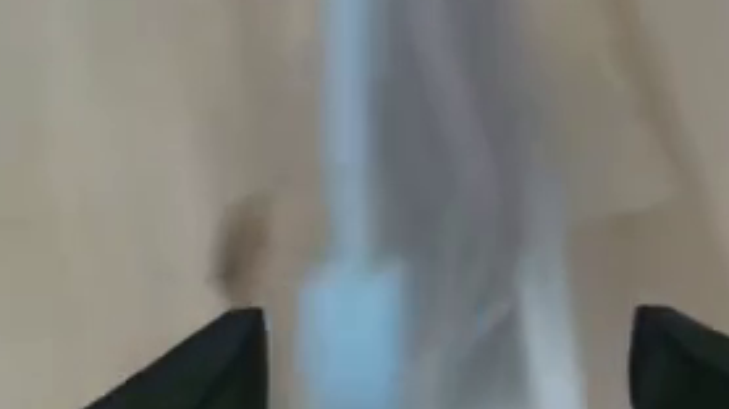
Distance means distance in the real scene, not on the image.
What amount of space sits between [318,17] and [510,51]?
62mm

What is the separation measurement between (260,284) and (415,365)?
49 millimetres

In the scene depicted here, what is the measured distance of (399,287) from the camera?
0.768ft

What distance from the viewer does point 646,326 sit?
4.07 inches

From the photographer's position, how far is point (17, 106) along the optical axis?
271mm

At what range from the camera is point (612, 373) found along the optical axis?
218 millimetres

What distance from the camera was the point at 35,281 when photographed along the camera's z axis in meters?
0.245

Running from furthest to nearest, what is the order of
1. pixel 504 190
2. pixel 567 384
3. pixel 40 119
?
pixel 40 119 → pixel 504 190 → pixel 567 384

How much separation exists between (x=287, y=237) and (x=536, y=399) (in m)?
0.082

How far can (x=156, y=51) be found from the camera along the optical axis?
0.902 ft

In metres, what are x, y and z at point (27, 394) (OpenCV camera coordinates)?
(-0.091, 0.051, 0.231)

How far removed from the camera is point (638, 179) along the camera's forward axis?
0.239m

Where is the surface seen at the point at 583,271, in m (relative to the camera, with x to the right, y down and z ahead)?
(0.059, 0.018, 0.230)

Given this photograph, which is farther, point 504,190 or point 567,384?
point 504,190

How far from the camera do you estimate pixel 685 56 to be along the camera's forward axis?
0.254m

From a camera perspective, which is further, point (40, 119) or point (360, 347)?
point (40, 119)

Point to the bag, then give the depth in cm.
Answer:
(418, 268), 23.6 cm

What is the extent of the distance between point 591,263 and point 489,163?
4.1 centimetres
